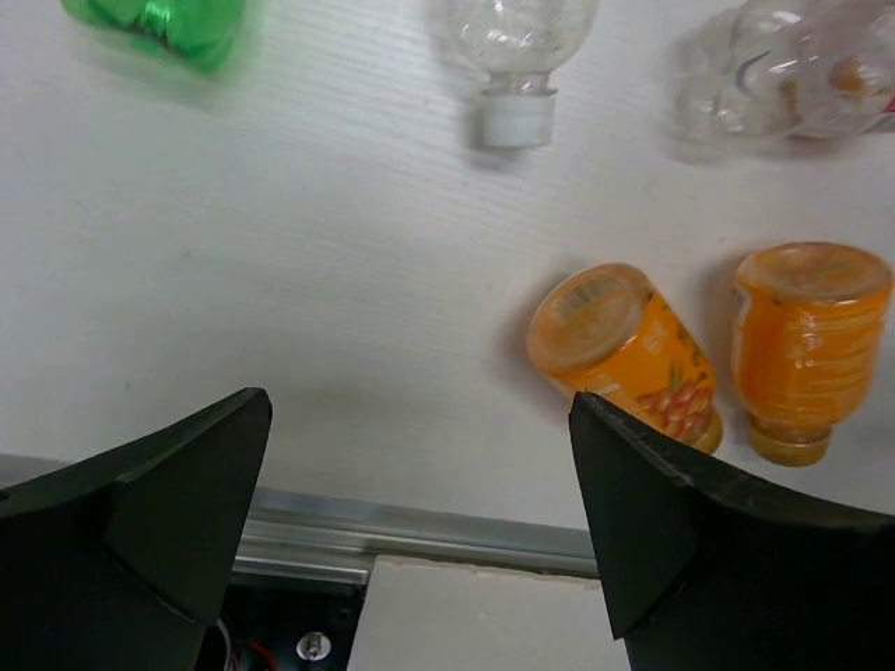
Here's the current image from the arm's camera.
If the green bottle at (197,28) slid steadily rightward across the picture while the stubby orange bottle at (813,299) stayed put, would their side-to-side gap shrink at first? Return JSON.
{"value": "yes"}
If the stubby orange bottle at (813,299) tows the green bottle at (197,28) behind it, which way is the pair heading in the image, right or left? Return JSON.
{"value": "right"}
